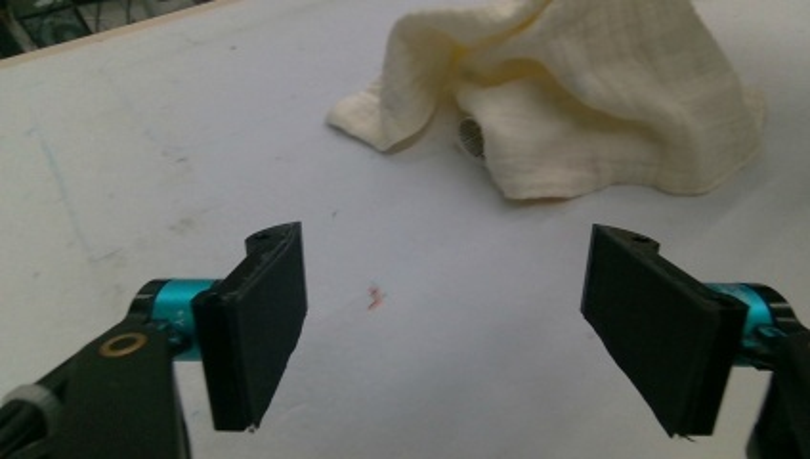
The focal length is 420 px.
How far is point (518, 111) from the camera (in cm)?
21.9
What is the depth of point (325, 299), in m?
0.179
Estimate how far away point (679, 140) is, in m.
0.209
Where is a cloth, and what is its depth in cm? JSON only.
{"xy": [591, 106], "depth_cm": 21.1}
